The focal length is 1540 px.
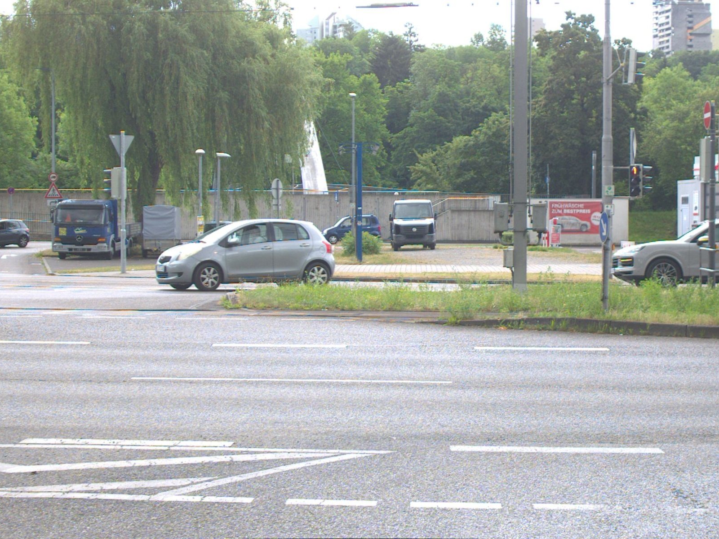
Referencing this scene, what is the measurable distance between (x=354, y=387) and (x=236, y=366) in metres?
2.17

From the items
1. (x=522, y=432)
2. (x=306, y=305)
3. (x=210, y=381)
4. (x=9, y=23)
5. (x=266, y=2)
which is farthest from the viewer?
(x=266, y=2)

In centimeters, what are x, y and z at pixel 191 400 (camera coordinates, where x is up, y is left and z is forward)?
(-113, 146, 1335)

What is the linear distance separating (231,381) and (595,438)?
450 cm

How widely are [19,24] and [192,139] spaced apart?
921cm

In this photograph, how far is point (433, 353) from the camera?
1750 centimetres

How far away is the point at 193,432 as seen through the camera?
11.5 m

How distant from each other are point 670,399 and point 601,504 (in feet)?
17.2

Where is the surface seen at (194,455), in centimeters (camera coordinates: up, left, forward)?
(-125, 112, 1047)

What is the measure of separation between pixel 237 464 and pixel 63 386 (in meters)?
4.70

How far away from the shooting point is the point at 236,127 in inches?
2725

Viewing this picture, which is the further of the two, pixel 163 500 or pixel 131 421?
pixel 131 421

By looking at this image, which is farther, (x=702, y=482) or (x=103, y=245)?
(x=103, y=245)

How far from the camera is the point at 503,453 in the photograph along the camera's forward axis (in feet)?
35.4

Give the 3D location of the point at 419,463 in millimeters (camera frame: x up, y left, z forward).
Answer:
(-1282, -403, 10249)

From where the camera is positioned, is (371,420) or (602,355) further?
(602,355)

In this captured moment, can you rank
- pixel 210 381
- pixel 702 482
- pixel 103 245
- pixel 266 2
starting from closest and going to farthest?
pixel 702 482 → pixel 210 381 → pixel 103 245 → pixel 266 2

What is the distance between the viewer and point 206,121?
6842cm

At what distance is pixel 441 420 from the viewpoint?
12384mm

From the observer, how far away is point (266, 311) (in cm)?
2377

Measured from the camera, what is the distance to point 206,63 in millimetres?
68849

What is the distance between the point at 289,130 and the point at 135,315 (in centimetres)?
4820

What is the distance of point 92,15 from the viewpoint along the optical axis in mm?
67122
